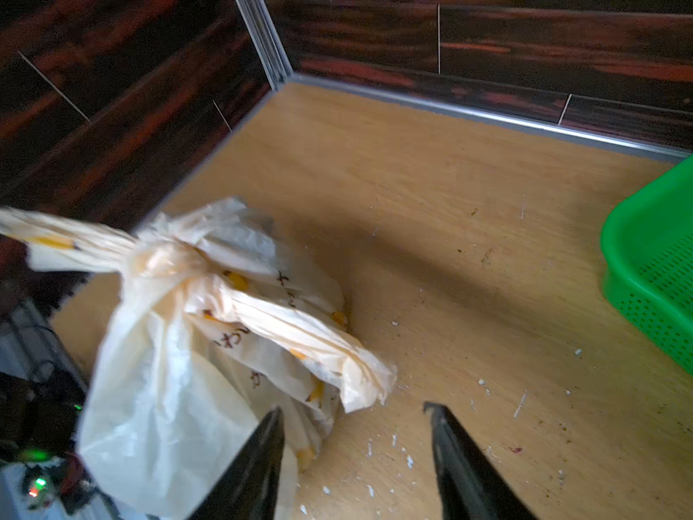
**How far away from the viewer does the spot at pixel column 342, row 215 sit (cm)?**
49.5 cm

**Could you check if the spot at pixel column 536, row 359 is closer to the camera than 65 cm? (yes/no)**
yes

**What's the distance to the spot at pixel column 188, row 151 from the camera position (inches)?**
28.0 in

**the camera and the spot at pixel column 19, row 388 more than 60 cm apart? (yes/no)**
no

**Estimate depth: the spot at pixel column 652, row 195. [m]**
0.286 m

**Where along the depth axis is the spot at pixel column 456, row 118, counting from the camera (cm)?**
54.2 cm

